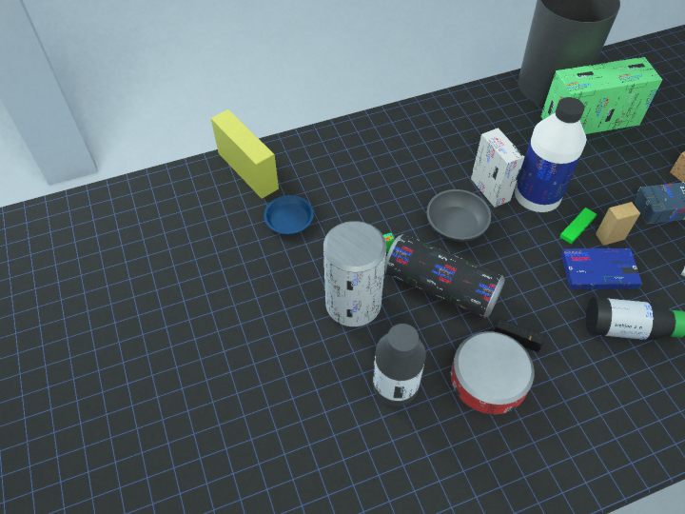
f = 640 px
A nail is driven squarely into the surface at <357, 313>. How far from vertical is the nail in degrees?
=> 90°
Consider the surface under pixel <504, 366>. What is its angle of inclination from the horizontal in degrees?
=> 0°
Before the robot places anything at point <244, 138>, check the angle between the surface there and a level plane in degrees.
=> 0°
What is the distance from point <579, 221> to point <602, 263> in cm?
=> 7 cm
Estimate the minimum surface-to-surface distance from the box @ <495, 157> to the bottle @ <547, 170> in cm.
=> 1 cm
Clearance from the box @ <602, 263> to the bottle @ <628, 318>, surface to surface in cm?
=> 3 cm
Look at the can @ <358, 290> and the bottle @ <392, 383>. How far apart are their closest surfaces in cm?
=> 5 cm
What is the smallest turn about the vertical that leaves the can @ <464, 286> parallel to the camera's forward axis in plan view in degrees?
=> 61°
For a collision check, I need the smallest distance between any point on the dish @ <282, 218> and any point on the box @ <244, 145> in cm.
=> 2 cm
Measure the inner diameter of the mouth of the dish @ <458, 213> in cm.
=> 8 cm
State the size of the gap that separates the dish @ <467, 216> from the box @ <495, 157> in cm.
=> 2 cm
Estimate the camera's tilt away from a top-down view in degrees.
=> 35°
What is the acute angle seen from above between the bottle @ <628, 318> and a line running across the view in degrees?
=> 6°
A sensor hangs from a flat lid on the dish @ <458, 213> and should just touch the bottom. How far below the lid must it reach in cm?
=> 2 cm
